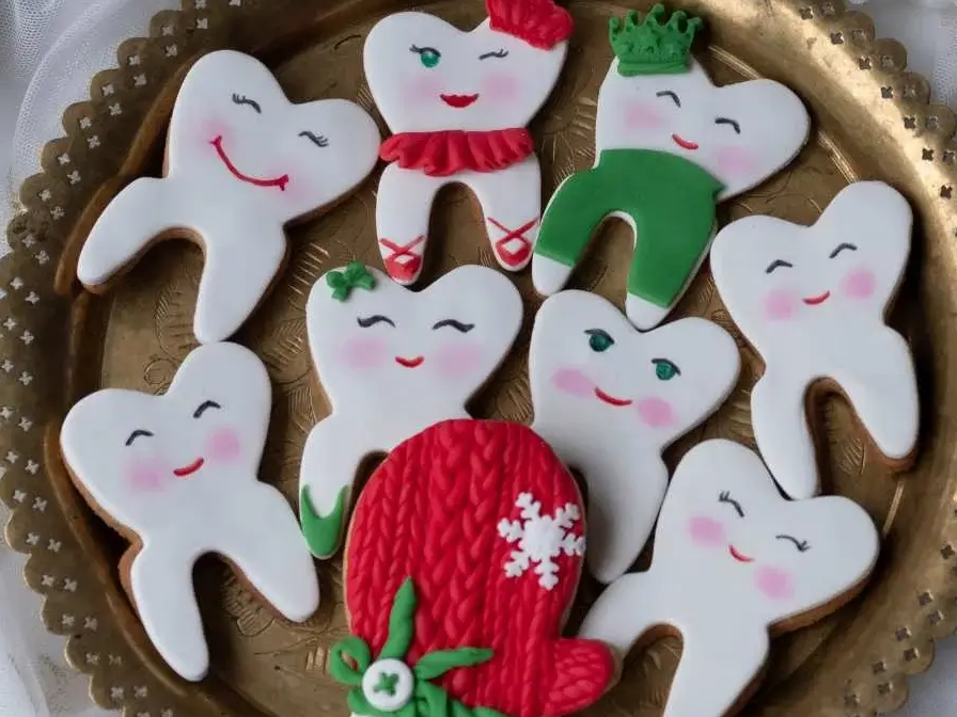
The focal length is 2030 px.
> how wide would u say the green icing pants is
4.5 centimetres.
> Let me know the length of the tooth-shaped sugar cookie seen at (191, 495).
8.2 centimetres.
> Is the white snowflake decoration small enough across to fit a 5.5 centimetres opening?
Yep.
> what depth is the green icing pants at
54.2 centimetres.
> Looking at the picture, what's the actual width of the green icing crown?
2.2 centimetres.
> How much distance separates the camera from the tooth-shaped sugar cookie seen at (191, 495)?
53.2 centimetres.
